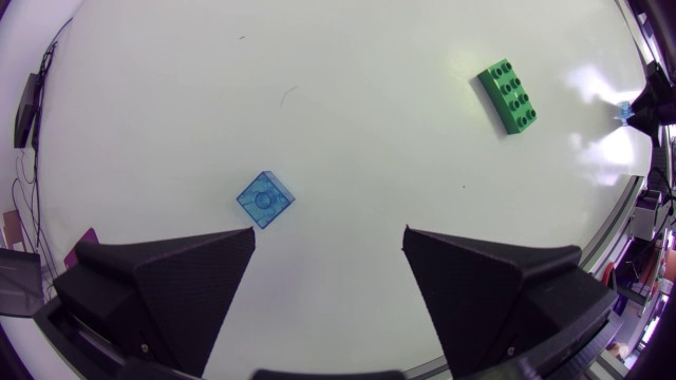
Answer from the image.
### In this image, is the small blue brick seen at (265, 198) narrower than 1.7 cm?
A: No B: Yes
A

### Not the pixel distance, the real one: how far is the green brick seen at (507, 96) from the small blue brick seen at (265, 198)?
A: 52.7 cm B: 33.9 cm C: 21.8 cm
C

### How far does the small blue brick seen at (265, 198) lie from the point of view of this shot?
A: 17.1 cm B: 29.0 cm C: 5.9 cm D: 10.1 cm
A

